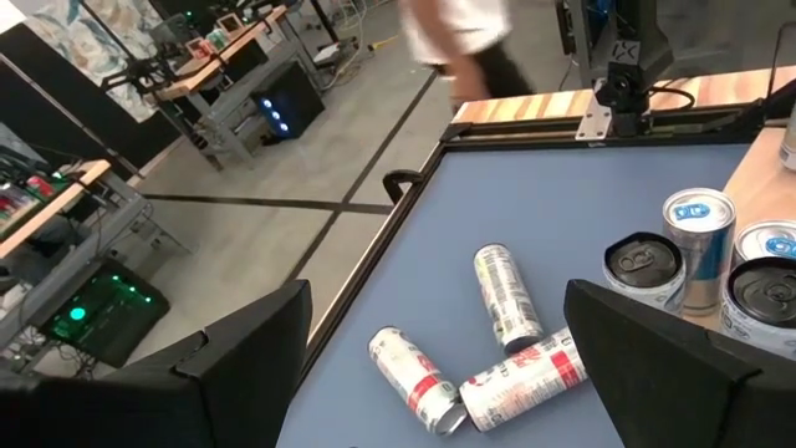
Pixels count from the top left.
(1) Would `dist(the silver can @ (506, 299)) < dist(the black-topped can @ (642, 260))` evaluate to true, with dist measured from the camera?
Solution: no
(2) If you rotated the image a full 360 degrees, which side of the black-topped can @ (642, 260) would the silver can @ (506, 299) be on, right or left?
Solution: left
(3) Should a gripper that must stay clear of the black-topped can @ (642, 260) avoid moving right from the silver can @ (506, 299), as seen by the camera?
Solution: yes
